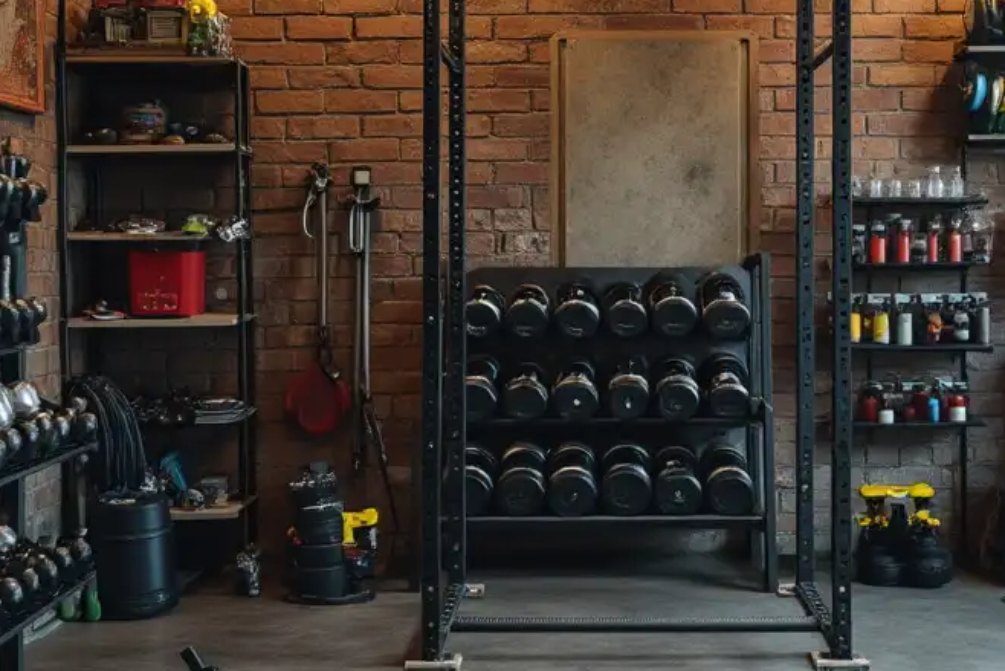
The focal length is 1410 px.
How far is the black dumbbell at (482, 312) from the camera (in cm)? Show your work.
Opposite edges: (484, 285), (484, 338)
Physical size ~ 21.0 cm
Size in the image = 338 - 285 = 53 px
Depth = focal length * physical size / size in the image = 1410 * 21.0 / 53 = 558.7 cm
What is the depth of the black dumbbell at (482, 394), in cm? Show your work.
Opposite edges: (481, 358), (483, 421)
Physical size ~ 23.7 cm
Size in the image = sqrt((483 - 481)**2 + (421 - 358)**2) = 63 px
Depth = focal length * physical size / size in the image = 1410 * 23.7 / 63 = 530.4 cm
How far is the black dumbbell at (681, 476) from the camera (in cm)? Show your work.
Opposite edges: (677, 445), (677, 516)
Physical size ~ 25.8 cm
Size in the image = 516 - 445 = 71 px
Depth = focal length * physical size / size in the image = 1410 * 25.8 / 71 = 512.4 cm
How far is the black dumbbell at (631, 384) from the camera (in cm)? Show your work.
Opposite edges: (630, 357), (629, 420)
Physical size ~ 23.9 cm
Size in the image = sqrt((630 - 629)**2 + (420 - 357)**2) = 63 px
Depth = focal length * physical size / size in the image = 1410 * 23.9 / 63 = 534.9 cm
